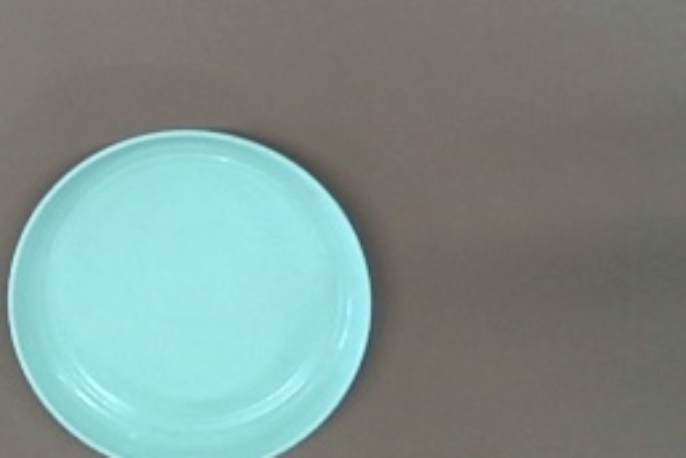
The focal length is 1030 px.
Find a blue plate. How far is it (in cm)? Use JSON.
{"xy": [189, 279], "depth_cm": 57.4}
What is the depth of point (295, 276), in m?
0.571
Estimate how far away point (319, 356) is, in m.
0.571
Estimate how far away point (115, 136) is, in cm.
56.8
